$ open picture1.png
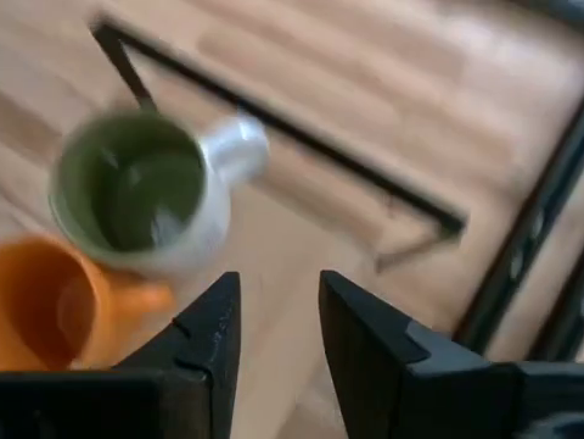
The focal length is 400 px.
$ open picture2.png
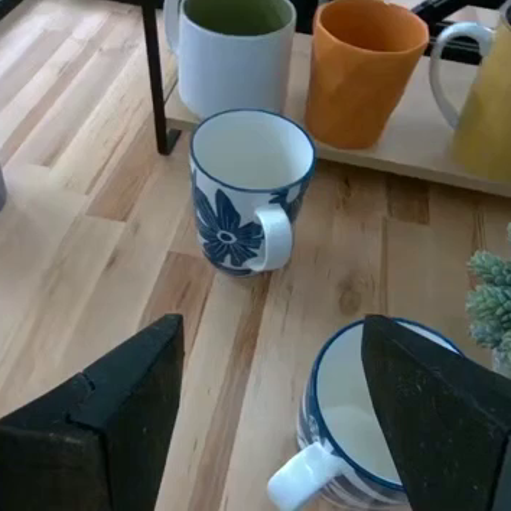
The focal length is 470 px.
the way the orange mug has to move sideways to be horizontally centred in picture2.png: left.
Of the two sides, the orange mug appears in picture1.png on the left.
